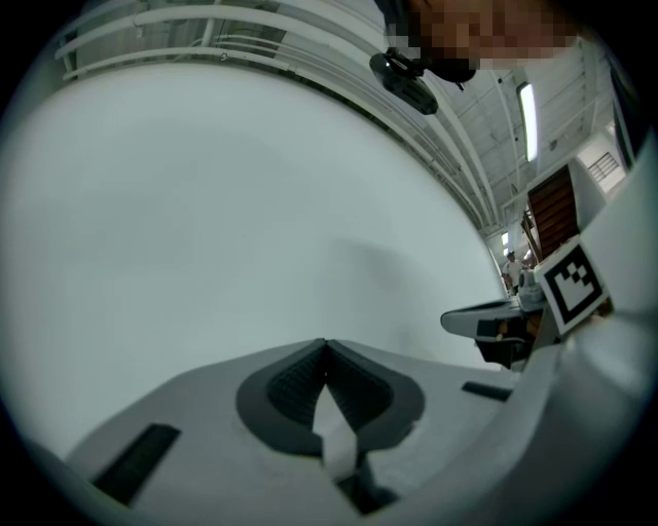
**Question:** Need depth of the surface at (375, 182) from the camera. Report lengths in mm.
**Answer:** 345

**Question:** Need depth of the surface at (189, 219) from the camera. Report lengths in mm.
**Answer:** 125

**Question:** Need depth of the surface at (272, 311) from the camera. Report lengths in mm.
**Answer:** 132

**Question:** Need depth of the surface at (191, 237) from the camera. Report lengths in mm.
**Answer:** 120

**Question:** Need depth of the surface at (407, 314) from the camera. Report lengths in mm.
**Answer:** 211

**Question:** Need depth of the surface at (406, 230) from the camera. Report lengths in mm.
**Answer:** 314

